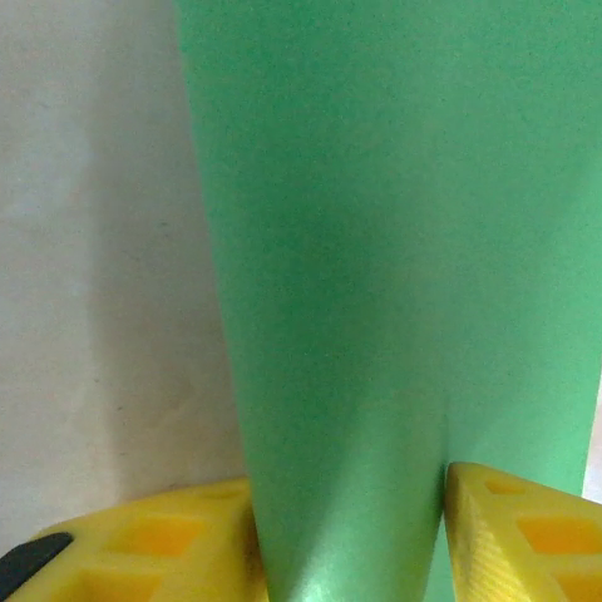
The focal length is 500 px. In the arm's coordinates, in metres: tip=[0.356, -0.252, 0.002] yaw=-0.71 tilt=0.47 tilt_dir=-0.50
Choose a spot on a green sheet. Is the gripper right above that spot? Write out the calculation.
Green sheet: at (411, 251)
Spot straight below the gripper: (358, 485)
Error right in the picture ~ 0.004 m
Error up in the picture ~ 0.048 m
Picture right, in the arm's axes = (cos(yaw), sin(yaw)) = (cos(-0.71), sin(-0.71)) = (0.758, -0.652)
Picture up, in the arm's axes = (-sin(yaw), cos(yaw)) = (0.652, 0.758)
Move = error right * picture right + error up * picture up = 0.004 * (0.758, -0.652) + 0.048 * (0.652, 0.758) = (0.034, 0.034) m
Goal = tip + move = (0.356, -0.252) + (0.034, 0.034) = (0.390, -0.218) m
Length of the move = sqrt(0.034**2 + 0.034**2) = 0.048 m
Lined up (within 0.02 m)? 0.048 >= 0.02, so no
